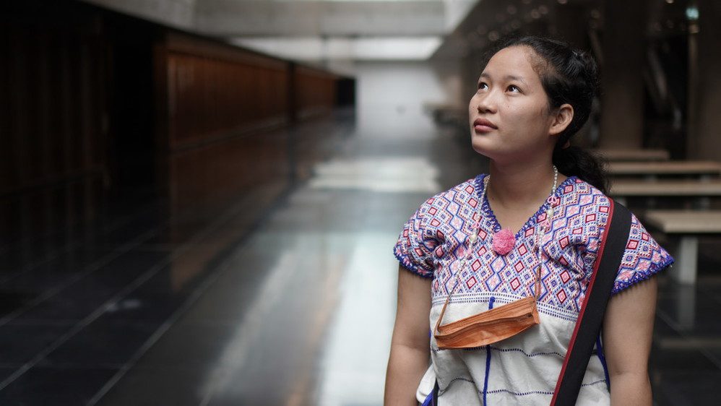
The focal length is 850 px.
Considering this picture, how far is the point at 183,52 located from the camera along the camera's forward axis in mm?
21359

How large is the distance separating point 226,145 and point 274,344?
18109mm

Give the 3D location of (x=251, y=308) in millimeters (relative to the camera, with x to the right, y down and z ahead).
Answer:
(-751, 731, 5902)

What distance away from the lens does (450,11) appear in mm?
29391

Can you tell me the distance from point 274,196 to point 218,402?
8204 mm

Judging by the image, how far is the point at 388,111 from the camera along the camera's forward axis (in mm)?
56281

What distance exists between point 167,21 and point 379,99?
56.2 metres

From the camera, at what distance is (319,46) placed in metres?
25.4

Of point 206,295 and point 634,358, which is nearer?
point 634,358

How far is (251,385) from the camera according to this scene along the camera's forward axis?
14.2ft

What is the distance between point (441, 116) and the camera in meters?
39.5

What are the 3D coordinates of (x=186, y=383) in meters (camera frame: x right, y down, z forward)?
(-0.89, 0.92, 4.37)

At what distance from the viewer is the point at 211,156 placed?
753 inches

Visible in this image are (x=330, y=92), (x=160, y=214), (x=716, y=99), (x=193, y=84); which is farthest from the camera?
(x=330, y=92)

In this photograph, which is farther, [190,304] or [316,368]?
[190,304]

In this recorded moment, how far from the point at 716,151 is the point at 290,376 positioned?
36.4 feet

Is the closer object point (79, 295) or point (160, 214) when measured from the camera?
point (79, 295)

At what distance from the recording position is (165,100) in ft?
65.2

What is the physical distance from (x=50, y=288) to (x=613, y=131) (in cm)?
1349

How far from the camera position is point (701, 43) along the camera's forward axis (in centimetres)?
1369

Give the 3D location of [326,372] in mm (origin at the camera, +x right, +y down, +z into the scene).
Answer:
(-182, 899, 4531)

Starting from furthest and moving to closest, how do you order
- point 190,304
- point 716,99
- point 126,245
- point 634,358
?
point 716,99, point 126,245, point 190,304, point 634,358

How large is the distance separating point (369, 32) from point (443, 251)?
28554 mm
